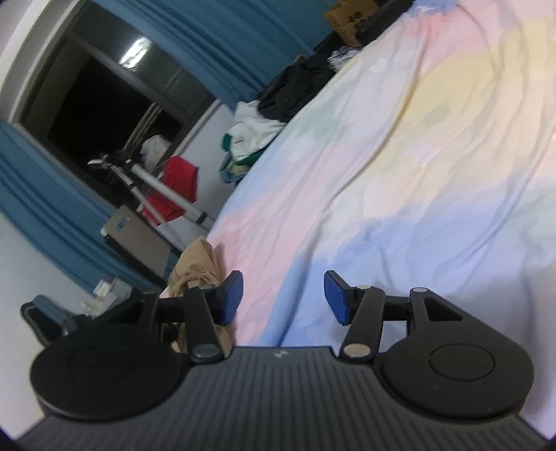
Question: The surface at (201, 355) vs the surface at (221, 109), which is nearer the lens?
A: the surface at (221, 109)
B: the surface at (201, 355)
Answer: B

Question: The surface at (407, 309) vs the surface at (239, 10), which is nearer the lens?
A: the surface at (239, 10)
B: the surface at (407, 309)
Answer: B

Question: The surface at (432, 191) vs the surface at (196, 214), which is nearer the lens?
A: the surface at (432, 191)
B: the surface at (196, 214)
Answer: A

